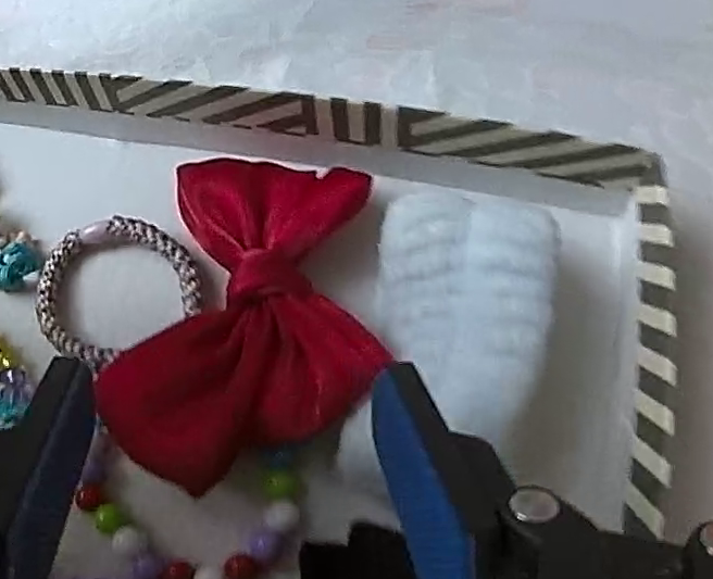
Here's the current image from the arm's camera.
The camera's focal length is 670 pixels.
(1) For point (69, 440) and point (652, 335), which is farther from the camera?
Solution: Point (652, 335)
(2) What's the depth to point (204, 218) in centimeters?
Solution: 20.4 centimetres
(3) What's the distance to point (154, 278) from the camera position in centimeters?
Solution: 21.0 centimetres
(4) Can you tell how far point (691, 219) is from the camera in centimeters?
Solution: 21.0 centimetres
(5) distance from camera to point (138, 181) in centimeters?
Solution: 22.6 centimetres
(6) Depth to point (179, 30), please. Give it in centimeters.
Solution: 24.0 centimetres
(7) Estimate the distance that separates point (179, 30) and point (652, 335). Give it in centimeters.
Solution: 20.1 centimetres
